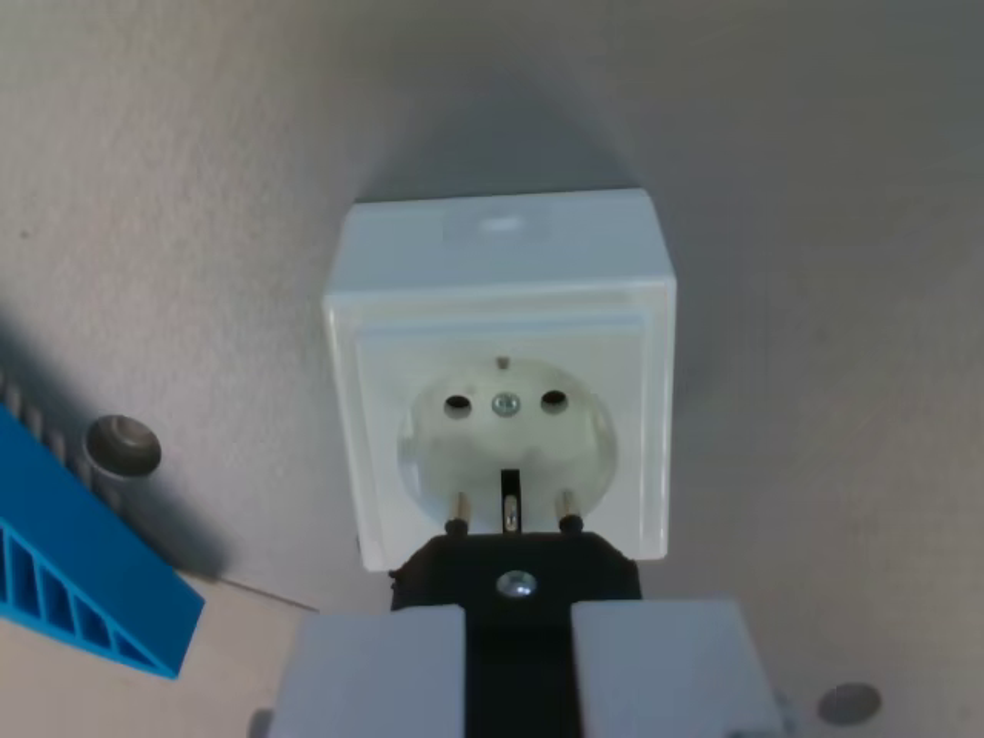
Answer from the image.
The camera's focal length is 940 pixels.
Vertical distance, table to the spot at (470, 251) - 0.030 metres
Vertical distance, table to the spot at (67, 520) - 0.021 metres
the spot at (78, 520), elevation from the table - 0.019 metres
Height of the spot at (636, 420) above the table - 0.049 metres
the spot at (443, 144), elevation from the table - 0.000 metres
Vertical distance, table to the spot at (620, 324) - 0.048 metres
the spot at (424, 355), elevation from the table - 0.049 metres
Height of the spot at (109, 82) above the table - 0.000 metres
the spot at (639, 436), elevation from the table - 0.049 metres
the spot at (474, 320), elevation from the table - 0.048 metres
